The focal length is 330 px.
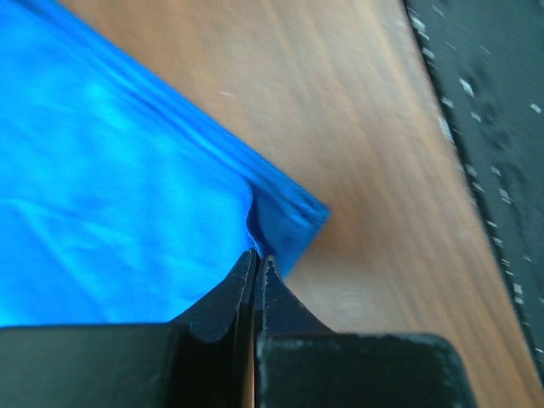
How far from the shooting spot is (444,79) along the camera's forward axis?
14.0 cm

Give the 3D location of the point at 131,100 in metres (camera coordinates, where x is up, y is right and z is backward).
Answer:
(0.058, -0.080, -0.180)

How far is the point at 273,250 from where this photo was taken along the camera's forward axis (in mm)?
175

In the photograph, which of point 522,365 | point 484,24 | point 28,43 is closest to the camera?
point 484,24

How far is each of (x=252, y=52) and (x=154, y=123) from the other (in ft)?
0.214

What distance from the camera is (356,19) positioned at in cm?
14.6

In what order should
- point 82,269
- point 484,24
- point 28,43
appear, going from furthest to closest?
point 82,269
point 28,43
point 484,24

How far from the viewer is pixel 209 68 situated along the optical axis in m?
0.168

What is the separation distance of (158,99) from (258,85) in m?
0.056

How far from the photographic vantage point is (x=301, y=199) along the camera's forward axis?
0.168 meters

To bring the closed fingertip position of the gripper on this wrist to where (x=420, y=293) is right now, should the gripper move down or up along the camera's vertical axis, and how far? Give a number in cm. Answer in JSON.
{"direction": "down", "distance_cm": 1.9}

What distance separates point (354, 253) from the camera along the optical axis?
0.550 feet

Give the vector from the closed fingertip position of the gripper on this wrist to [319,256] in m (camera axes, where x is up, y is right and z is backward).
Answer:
(-0.001, 0.030, -0.025)

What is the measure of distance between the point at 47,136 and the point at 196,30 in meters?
0.116

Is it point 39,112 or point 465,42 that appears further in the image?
point 39,112

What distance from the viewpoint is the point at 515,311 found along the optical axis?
152 mm

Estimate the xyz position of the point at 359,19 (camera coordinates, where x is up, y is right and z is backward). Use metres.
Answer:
(0.083, 0.036, -0.145)

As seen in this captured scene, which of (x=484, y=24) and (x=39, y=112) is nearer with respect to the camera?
(x=484, y=24)

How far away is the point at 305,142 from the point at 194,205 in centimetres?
7.0

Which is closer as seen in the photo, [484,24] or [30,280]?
[484,24]

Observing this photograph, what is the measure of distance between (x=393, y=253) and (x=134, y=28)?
178mm

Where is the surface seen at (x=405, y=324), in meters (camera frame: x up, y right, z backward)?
(-0.060, 0.065, -0.168)

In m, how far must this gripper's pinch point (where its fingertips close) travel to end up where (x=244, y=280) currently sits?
0.040

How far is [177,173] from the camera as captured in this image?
0.182m

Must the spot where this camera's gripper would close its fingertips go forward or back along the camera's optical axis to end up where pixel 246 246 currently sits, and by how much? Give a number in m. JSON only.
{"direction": "forward", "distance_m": 0.031}

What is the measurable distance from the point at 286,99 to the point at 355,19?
0.151 ft

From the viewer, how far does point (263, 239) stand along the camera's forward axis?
17.5 centimetres
